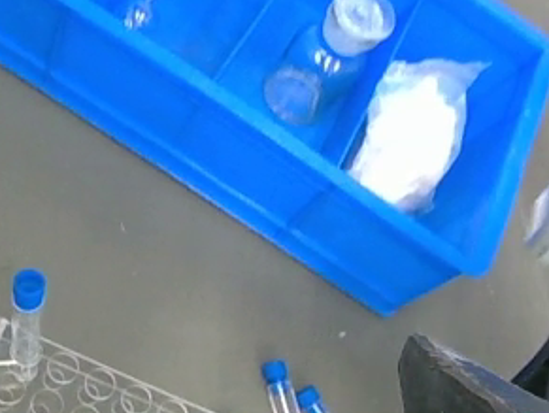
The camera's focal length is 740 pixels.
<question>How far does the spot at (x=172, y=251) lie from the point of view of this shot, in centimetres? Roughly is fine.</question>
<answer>42 centimetres</answer>
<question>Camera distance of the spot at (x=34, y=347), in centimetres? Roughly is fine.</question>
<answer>33 centimetres</answer>
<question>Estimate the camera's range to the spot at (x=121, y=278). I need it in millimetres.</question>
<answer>398 millimetres</answer>
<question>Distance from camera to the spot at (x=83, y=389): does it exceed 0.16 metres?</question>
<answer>Yes</answer>
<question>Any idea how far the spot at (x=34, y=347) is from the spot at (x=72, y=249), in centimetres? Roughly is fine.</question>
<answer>7 centimetres</answer>
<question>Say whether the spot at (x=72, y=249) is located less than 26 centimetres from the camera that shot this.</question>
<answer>No</answer>
